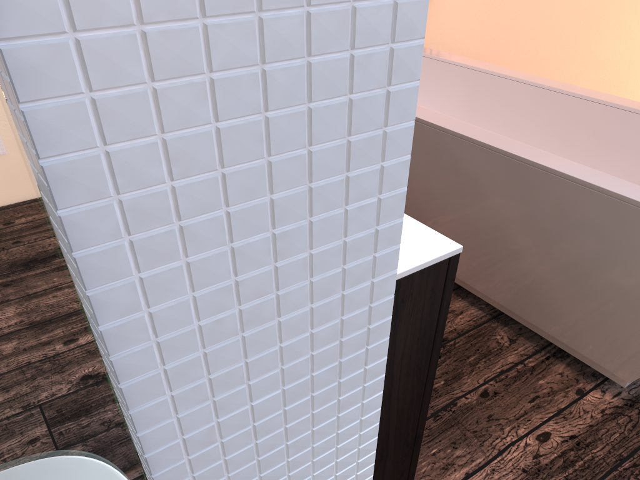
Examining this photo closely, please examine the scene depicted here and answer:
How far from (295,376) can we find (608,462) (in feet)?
5.10

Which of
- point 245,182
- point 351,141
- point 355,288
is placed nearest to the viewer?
point 245,182

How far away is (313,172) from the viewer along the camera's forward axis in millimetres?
243

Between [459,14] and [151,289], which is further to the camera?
[459,14]

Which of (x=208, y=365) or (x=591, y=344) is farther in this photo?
(x=591, y=344)

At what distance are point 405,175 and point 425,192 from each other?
1.80 meters

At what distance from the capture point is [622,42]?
3.42 metres

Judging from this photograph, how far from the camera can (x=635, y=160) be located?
2.05m

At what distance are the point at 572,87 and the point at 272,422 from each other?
2.29m

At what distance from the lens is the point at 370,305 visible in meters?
0.33

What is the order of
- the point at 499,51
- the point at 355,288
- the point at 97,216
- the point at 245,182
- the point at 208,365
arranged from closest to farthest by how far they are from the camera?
the point at 97,216 → the point at 245,182 → the point at 208,365 → the point at 355,288 → the point at 499,51

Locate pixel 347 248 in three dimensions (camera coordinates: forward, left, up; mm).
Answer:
(284, -14, 7)

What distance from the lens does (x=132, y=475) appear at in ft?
0.85

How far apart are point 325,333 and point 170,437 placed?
10cm

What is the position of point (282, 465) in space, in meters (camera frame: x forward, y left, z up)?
(0.37, 0.02, -0.14)

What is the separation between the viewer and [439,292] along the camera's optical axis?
0.85m

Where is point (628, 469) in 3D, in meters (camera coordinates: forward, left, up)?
(1.53, -0.85, -0.57)

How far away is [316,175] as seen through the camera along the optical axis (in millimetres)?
245

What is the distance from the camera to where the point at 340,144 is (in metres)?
0.24

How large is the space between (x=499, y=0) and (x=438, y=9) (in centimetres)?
60

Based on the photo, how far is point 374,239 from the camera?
0.30m

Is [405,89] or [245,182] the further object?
[405,89]

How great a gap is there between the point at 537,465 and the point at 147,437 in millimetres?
1516
